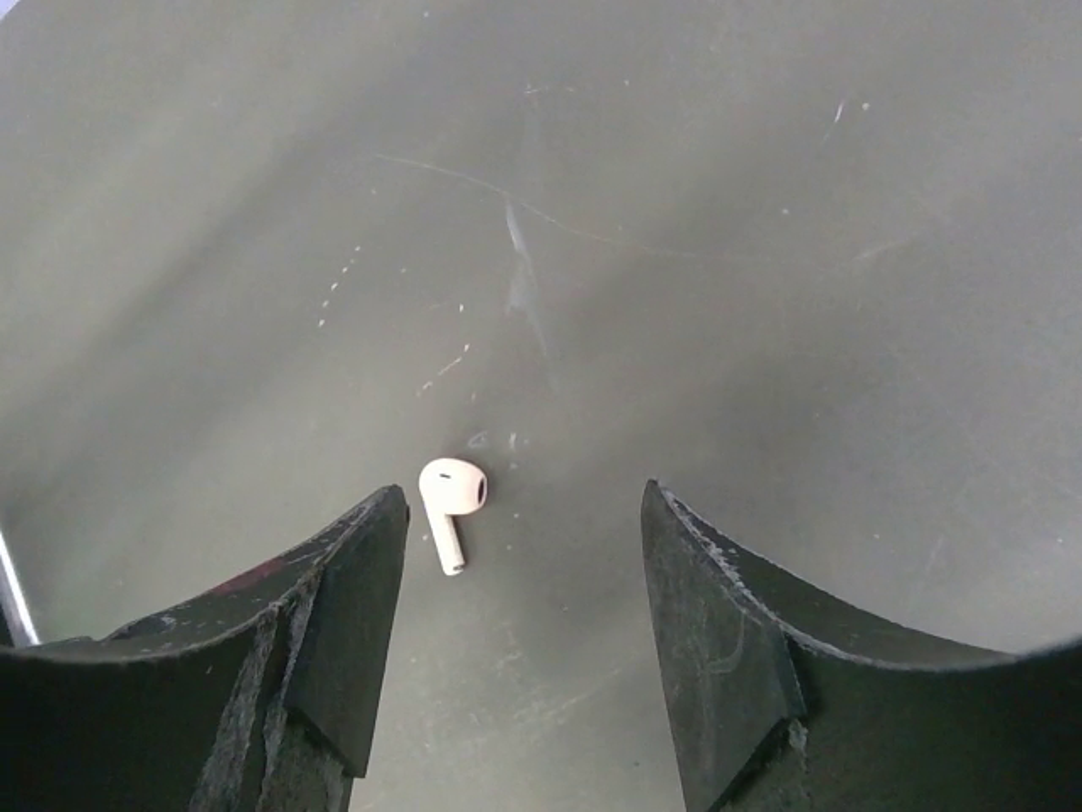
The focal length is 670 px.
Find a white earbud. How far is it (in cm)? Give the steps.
Position in the image: (452, 482)
Opposite edges: (453, 459), (453, 574)
Span in the image = 574 - 459 = 115 px
Real span ≈ 3.2 cm
Depth = focal length * real span / span in the image = 670 * 3.2 / 115 = 18.6 cm
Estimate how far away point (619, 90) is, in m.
0.18
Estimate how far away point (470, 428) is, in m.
0.19
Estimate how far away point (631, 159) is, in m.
0.18
